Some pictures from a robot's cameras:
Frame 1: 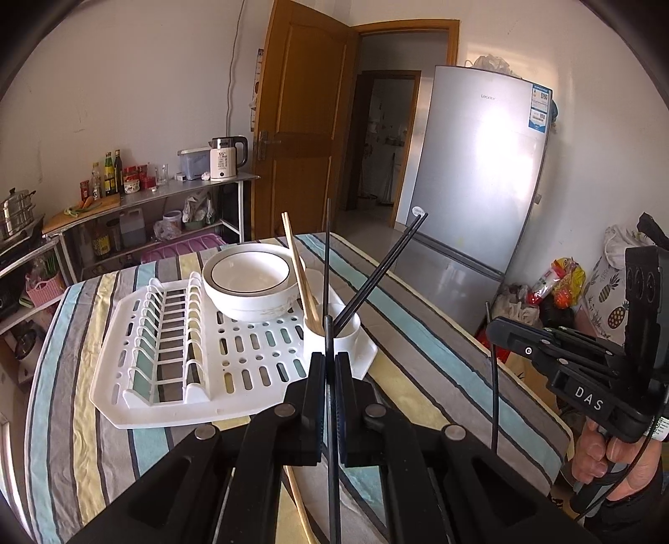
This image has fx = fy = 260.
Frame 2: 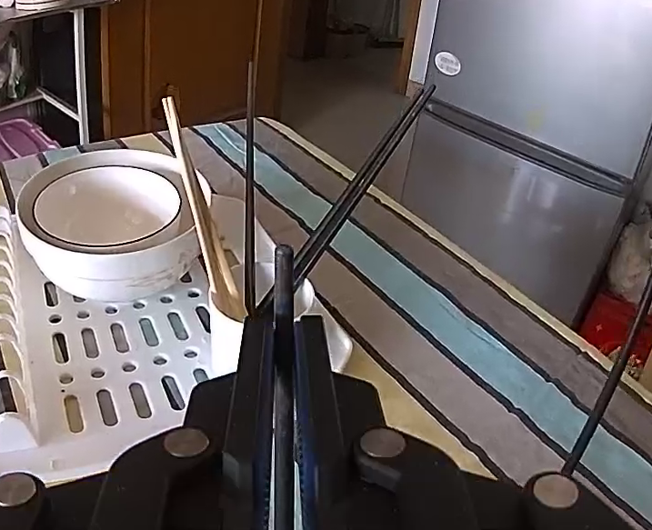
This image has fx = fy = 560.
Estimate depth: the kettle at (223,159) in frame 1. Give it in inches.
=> about 43.4 inches
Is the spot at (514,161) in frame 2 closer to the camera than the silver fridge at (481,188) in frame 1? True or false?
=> false
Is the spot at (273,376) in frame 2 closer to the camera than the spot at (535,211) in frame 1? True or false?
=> true
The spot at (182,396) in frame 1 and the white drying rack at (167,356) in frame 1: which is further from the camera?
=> the white drying rack at (167,356) in frame 1
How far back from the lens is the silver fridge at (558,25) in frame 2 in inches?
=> about 34.9 inches
